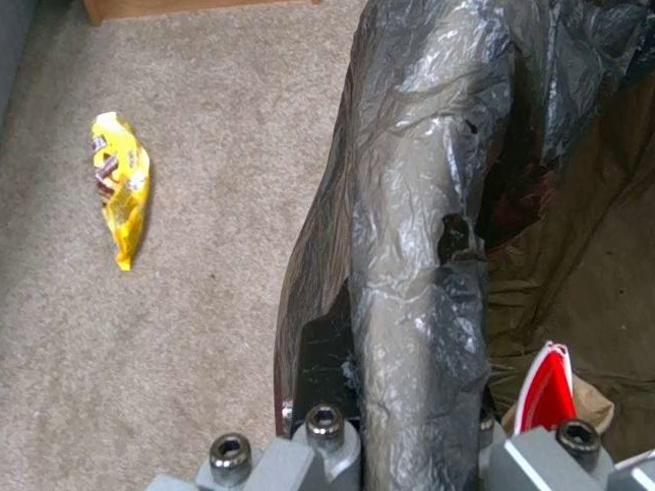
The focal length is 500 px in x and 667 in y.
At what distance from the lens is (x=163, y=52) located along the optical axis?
82.1 centimetres

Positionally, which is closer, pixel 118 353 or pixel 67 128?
pixel 118 353

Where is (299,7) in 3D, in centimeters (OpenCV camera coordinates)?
(-4.7, -30.4, 86.1)

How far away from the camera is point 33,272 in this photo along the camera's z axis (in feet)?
2.023

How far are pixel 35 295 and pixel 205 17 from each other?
17.60 inches

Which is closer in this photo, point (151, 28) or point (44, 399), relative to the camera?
point (44, 399)

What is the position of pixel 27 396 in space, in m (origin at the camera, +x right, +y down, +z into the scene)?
(-0.323, 0.123, 0.536)

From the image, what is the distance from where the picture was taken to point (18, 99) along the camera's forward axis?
785 mm

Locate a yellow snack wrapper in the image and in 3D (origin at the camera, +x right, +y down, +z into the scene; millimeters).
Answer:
[122, 187], at (-260, -55, 640)

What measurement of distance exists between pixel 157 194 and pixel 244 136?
0.441ft

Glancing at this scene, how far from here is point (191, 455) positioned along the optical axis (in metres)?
0.494

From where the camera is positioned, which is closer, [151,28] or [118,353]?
[118,353]

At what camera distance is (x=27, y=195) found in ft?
2.236

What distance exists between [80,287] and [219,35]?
0.396 metres

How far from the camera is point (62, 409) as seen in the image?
1.730ft

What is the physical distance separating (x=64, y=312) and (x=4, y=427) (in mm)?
111

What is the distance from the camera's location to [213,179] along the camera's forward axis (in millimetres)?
676

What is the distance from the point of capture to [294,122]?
721 millimetres
